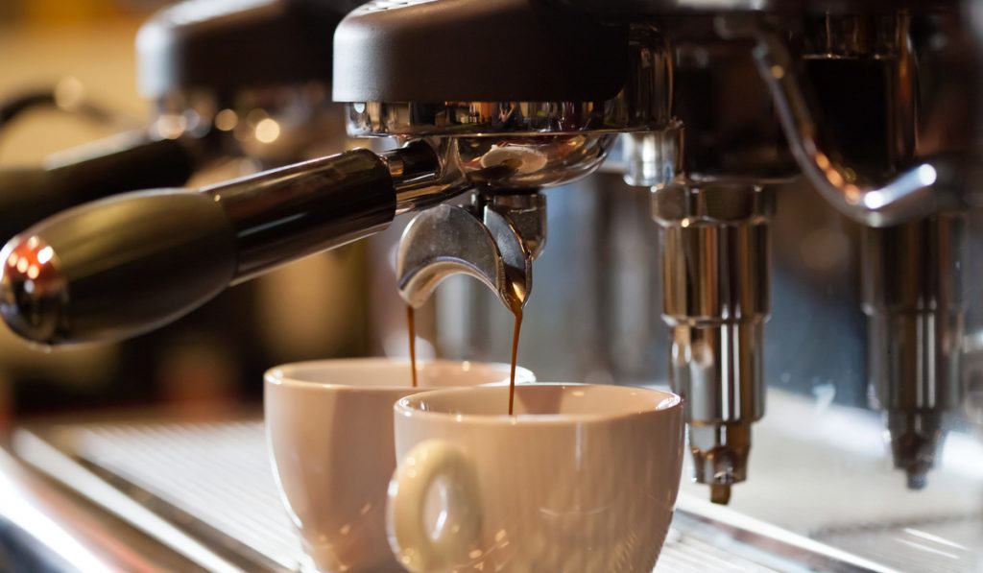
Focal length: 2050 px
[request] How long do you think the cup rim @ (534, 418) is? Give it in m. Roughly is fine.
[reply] 0.08
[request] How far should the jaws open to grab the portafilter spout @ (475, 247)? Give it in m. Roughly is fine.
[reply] 0.04
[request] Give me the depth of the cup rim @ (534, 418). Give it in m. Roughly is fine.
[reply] 0.54
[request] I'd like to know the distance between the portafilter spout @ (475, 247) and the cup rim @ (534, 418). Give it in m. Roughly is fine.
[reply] 0.06
